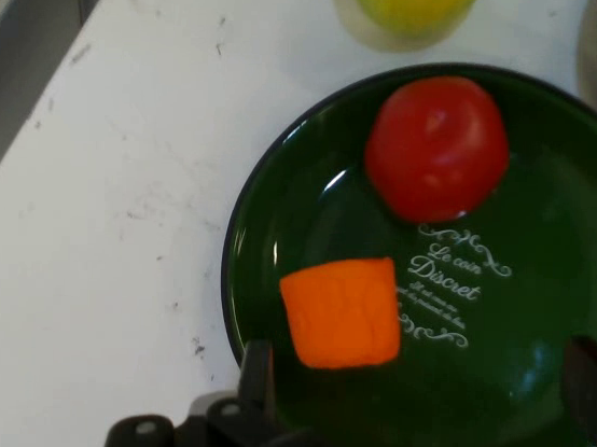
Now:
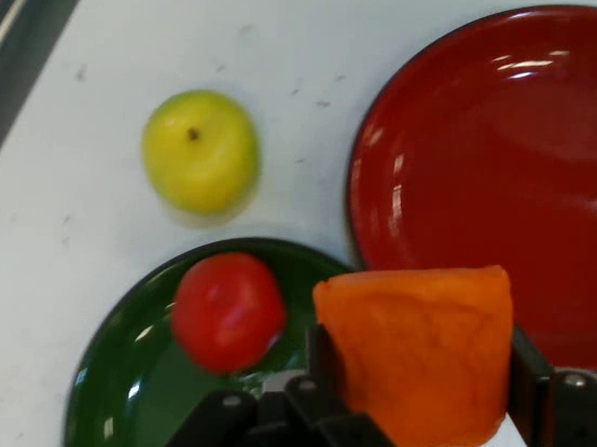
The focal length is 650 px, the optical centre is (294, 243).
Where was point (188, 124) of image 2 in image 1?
out of view
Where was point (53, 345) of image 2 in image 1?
[202, 165]
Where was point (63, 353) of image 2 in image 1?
[213, 176]
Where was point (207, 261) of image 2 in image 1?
[421, 83]
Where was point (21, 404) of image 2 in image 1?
[162, 225]
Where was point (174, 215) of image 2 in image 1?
[357, 32]
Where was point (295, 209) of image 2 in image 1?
[516, 41]
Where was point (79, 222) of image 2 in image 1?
[240, 27]
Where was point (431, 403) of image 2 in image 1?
out of view
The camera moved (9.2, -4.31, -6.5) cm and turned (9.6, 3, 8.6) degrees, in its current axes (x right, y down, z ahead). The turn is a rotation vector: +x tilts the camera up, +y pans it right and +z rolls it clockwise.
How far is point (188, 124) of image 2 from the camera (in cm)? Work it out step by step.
Match in image 1: out of view, so can't triangulate
Depth ≈ 42.7 cm
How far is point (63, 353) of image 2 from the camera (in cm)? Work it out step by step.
Match in image 1: (213, 176)
Lens distortion: small
Without the rotation = (213, 176) rotated by (-9.6, -3, -8.6) degrees = (177, 300)
Shift in x = 177 − 63 = 114 px
Pixels from centre = 177 − 294 = -117 px
Depth = (focal length × move right − pixels from centre × move ahead) ÷ shift = (650 × 9.2 − (-117) × (-6.5)) ÷ 114 = (5980 − 760.5) ÷ 114 = 5219.5 ÷ 114 = 45.8 cm
